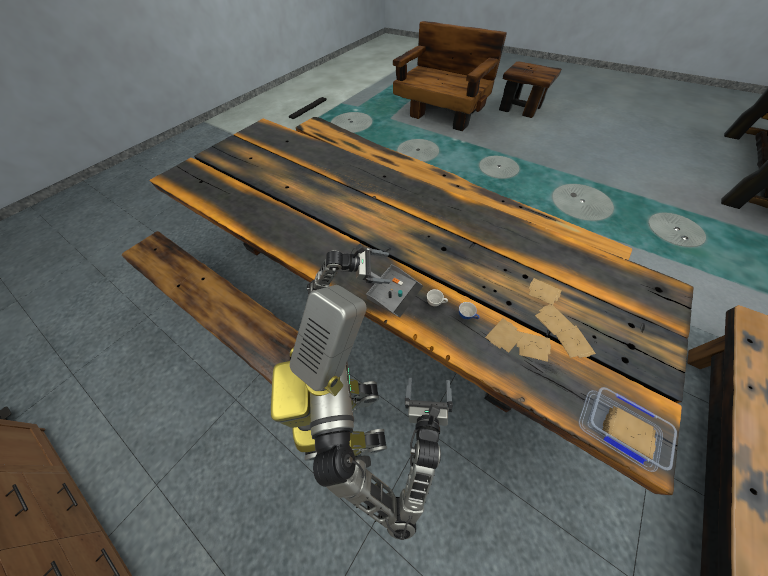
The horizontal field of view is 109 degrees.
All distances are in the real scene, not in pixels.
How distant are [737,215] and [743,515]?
308.1cm

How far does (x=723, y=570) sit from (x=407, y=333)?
163.5 centimetres

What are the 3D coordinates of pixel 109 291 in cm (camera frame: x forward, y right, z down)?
(253.6, -253.8, 3.2)

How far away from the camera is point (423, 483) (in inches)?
29.01

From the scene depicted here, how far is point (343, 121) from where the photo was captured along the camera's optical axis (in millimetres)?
4202

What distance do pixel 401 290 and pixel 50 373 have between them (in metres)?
2.81

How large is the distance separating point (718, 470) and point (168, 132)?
21.239ft

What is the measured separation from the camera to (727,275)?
7.823 ft

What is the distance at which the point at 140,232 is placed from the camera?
2.97 m

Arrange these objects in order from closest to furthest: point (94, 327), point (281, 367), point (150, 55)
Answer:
point (281, 367) → point (94, 327) → point (150, 55)

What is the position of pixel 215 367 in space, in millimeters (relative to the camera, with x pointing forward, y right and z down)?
(2090, -1284, 606)

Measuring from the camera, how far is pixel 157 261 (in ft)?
7.08

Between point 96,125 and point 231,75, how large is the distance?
2039 millimetres

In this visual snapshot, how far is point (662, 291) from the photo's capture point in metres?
1.47

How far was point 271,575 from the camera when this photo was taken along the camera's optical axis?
1.44 m

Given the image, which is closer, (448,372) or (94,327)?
(448,372)

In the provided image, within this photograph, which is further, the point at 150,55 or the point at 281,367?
the point at 150,55

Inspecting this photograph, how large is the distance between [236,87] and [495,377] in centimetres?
578.9

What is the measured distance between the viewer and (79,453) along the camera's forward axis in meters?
1.80

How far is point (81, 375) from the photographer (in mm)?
2093

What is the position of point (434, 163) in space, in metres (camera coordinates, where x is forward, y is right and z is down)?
(3.495, 0.643, -1.586)

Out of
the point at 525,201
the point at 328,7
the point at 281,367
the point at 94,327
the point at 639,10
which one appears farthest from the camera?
the point at 328,7

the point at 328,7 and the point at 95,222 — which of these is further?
the point at 328,7
